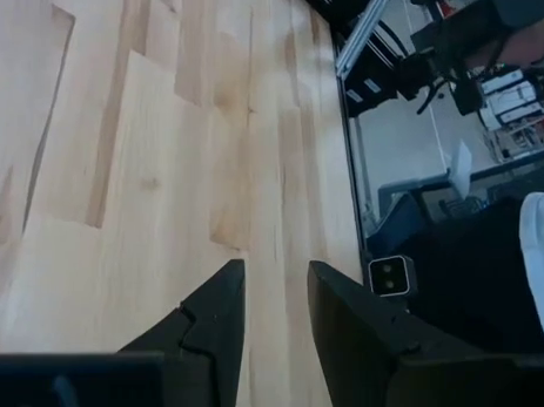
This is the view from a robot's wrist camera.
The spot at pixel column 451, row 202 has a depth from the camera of 161 cm.
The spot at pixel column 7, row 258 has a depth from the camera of 19 cm.
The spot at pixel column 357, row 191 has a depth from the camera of 52 cm.
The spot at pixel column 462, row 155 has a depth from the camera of 142 cm.
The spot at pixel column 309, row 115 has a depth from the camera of 48 cm.
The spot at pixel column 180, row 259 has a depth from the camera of 28 cm.
